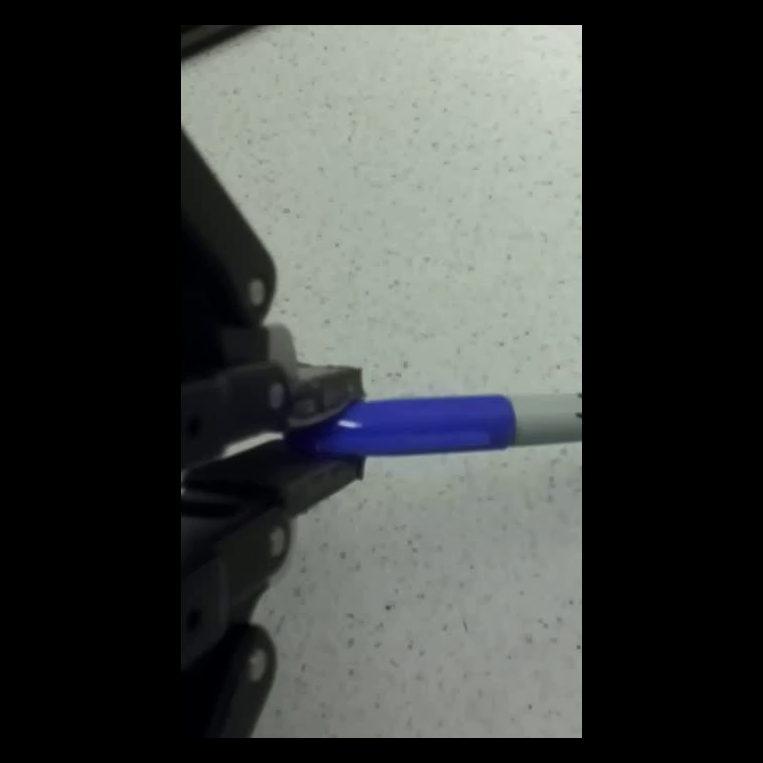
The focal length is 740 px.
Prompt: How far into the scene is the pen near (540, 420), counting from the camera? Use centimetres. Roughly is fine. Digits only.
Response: 17

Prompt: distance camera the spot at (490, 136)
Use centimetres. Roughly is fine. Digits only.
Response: 26

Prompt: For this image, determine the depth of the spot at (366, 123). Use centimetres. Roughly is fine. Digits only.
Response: 27

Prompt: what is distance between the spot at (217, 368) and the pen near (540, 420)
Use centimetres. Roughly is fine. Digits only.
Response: 9

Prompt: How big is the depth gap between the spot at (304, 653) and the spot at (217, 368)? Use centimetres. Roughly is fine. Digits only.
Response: 11

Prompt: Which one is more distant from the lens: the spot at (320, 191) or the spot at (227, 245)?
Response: spot at (320, 191)

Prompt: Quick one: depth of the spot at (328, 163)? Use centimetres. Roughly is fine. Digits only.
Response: 27

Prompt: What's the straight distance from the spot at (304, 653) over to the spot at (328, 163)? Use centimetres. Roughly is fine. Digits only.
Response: 17

